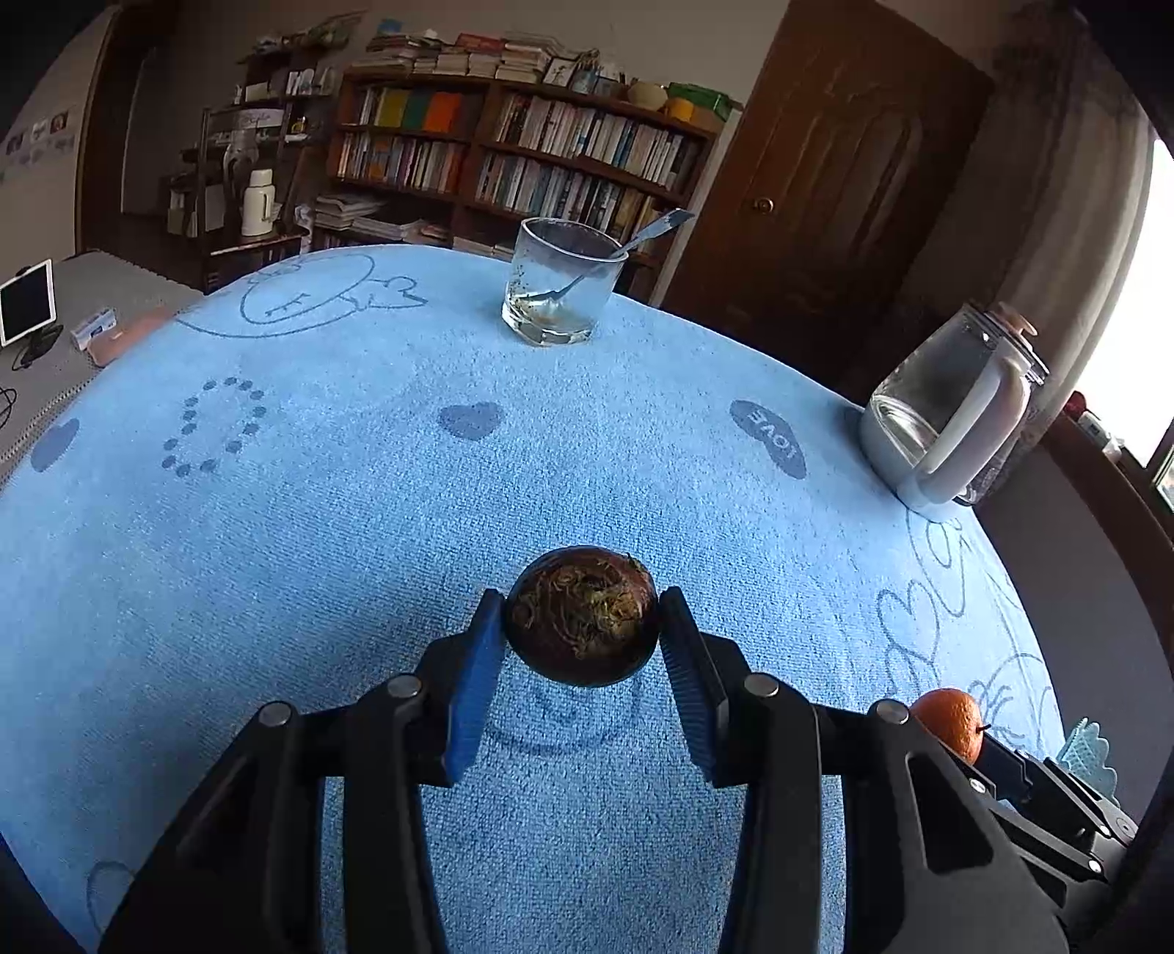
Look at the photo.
farther target (the blue towel cloth at 295,492, the dark round fruit at 580,610)	blue towel cloth
the dark round fruit at 580,610 width, estimated (cm)	4.0
distance from camera to the spoon at 540,303 (cm)	29.0
distance the dark round fruit at 580,610 to the blue towel cloth at 295,492 (cm)	12.5
